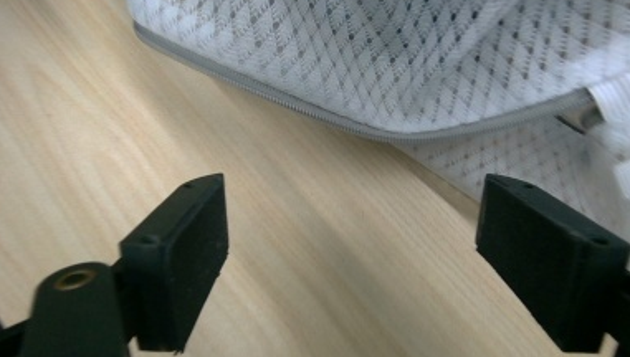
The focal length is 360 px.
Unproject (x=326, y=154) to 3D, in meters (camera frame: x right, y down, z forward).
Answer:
(0.005, -0.010, 0.148)

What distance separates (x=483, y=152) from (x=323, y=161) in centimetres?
6.4

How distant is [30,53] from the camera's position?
0.16 m

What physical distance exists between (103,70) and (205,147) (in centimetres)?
5.9

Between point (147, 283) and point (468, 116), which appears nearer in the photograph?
point (147, 283)

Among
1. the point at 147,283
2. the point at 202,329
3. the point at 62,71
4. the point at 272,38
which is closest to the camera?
the point at 147,283

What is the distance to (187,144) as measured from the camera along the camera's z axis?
150 mm

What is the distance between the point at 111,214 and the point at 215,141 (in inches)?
1.98

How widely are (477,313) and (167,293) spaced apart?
11.9 centimetres

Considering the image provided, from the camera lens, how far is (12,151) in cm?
15.1

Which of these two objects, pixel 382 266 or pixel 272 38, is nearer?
pixel 272 38

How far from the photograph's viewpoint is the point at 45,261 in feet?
0.47

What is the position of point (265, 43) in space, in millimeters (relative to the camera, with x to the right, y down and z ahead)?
(-16, -43, 113)

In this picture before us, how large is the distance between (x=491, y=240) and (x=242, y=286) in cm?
9.1

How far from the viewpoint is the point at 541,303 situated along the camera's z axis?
0.239ft

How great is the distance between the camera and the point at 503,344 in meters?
0.14

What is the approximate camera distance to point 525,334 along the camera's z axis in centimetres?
13.6

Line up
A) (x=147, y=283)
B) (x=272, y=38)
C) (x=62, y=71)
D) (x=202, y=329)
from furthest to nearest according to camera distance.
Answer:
(x=62, y=71)
(x=202, y=329)
(x=272, y=38)
(x=147, y=283)

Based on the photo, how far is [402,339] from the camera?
0.14m

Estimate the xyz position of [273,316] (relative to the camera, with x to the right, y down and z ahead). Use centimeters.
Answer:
(-1.6, 5.2, 13.7)

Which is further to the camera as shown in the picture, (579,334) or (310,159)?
(310,159)

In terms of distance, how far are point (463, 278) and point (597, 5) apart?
99 millimetres

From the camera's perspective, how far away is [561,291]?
0.221 ft
